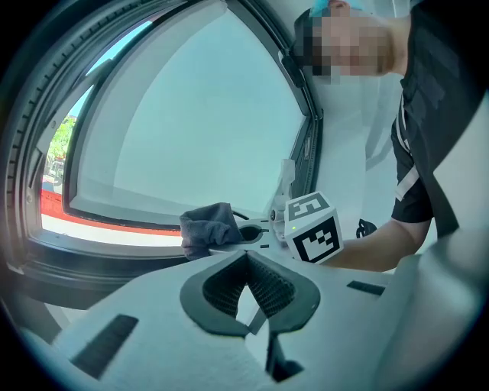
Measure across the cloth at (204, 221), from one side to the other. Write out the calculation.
True size: about 6.2 cm
Opposite edges: (200, 208), (213, 246)
Size in pixels = sqrt((213 - 200)^2 + (246 - 208)^2) = 40 px
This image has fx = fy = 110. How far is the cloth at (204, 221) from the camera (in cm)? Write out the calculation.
Distance = focal length * true size / size in pixels = 110 * 6.2 / 40 = 17.1 cm
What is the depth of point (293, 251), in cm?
11.5
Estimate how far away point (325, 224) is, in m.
0.107
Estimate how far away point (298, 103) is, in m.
0.554
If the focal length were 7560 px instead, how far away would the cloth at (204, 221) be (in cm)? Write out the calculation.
Distance = focal length * true size / size in pixels = 7560 * 6.2 / 40 = 1171.8 cm
